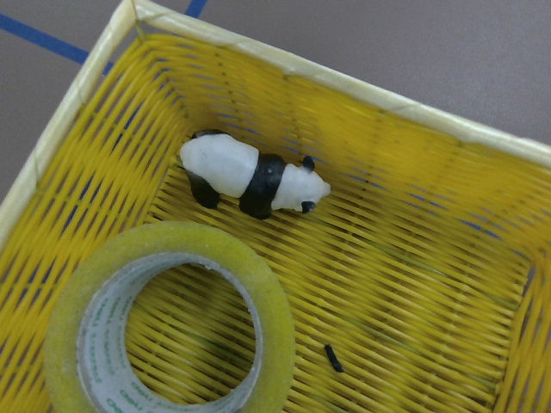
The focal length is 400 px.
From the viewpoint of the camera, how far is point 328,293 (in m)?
0.23

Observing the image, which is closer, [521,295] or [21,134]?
[521,295]

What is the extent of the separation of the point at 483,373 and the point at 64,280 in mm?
231

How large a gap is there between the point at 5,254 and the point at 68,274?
3.4cm

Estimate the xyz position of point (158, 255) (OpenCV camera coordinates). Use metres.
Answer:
(-0.054, 0.023, 0.185)

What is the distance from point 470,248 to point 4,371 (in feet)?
0.84

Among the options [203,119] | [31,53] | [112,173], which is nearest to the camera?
[112,173]

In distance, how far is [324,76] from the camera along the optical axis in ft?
0.62

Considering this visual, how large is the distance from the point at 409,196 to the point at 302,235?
0.218ft

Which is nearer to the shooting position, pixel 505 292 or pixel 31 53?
pixel 505 292

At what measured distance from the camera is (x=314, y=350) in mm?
226

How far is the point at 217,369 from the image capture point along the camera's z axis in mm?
226

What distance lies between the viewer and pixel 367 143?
0.21 m

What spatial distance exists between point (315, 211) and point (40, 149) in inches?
5.83

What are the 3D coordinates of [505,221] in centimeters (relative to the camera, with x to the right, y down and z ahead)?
(12.4, 0.9, 21.3)

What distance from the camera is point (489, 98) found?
0.26 metres

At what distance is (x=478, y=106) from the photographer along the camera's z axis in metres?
0.26

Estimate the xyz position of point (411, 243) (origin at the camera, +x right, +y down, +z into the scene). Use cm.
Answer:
(8.0, 2.3, 23.4)

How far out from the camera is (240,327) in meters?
0.23

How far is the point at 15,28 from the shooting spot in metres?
0.28

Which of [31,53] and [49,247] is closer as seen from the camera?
[49,247]

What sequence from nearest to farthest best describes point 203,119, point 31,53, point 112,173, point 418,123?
1. point 418,123
2. point 112,173
3. point 203,119
4. point 31,53

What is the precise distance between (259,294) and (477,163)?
0.12 m
